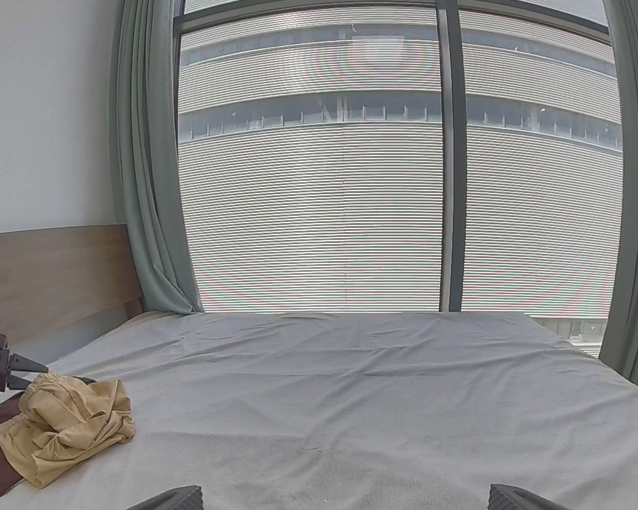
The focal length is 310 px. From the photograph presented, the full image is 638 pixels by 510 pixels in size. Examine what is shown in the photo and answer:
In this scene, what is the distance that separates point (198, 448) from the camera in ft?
1.573

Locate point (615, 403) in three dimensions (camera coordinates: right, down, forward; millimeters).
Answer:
(697, 305, 482)

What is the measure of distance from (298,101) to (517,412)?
61.68 inches

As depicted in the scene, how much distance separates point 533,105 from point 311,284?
4.674ft

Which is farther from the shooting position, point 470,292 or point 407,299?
point 407,299

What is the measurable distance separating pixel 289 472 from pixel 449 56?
67.66 inches

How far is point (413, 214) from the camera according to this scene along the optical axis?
1523 millimetres

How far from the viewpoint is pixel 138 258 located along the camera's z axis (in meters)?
1.459

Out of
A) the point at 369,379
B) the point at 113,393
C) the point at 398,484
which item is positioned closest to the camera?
the point at 398,484

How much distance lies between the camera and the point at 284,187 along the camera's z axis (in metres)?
1.555

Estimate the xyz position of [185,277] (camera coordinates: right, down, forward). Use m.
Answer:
(-0.675, 0.094, 1.533)

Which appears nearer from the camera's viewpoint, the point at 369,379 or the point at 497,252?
the point at 369,379

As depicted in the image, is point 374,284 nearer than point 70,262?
No

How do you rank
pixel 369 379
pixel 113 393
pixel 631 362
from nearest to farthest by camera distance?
1. pixel 113 393
2. pixel 369 379
3. pixel 631 362

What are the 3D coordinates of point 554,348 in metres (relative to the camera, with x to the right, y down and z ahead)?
(0.791, 0.275, 0.844)

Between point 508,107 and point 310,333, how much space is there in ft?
4.562

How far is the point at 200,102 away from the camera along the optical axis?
61.97 inches

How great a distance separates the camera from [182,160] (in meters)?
1.586

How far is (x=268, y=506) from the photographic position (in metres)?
0.344

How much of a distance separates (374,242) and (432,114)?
0.707 metres

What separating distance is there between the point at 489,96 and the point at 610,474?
1.561m

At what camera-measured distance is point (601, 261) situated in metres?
1.256

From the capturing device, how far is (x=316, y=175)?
154.3cm
